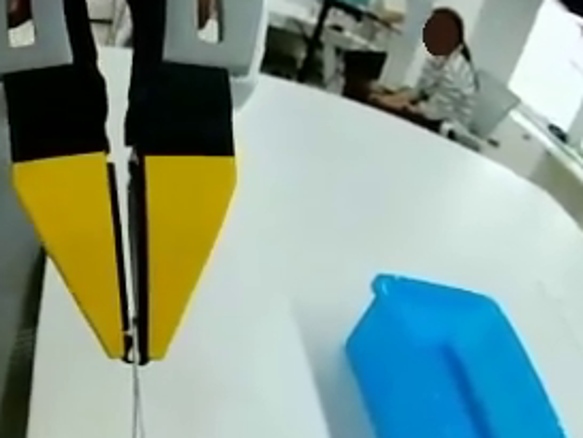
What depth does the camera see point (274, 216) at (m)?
0.371
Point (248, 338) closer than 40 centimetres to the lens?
Yes.
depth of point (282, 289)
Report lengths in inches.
11.8
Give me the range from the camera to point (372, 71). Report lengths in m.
2.667
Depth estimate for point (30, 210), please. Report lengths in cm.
8.2
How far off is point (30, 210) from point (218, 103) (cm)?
4.8
